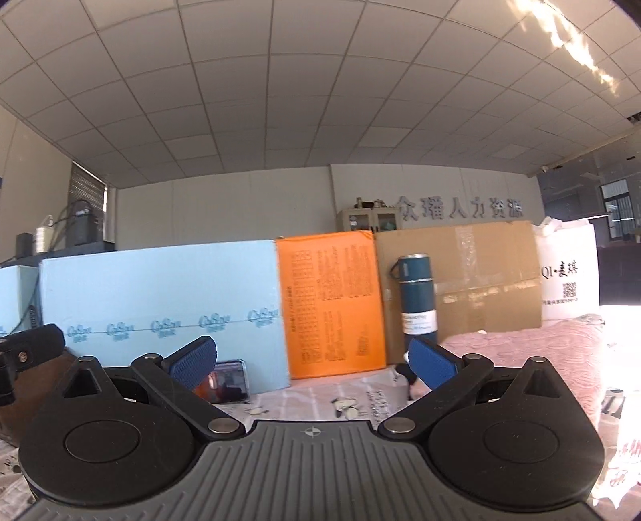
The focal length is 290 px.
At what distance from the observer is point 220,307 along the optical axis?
498 mm

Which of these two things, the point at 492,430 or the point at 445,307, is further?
the point at 445,307

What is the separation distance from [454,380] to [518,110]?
3.983 m

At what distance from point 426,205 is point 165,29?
4.207 m

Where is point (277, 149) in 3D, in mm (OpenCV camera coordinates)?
(-422, -1509, 3640)

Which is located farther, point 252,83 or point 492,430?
point 252,83

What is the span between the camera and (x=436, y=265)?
22.98 inches

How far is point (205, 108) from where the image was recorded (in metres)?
2.478

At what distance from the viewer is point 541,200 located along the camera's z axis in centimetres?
477.1

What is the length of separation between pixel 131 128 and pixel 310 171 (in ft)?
8.583

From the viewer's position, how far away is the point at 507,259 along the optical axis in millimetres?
575

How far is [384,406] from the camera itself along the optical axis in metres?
0.351

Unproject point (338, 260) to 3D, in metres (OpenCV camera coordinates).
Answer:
(0.056, -0.013, 0.593)

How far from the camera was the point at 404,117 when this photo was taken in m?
3.009

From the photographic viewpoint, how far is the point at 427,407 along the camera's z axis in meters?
0.063

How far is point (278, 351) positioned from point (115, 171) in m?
4.041

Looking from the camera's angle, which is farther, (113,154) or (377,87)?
(113,154)
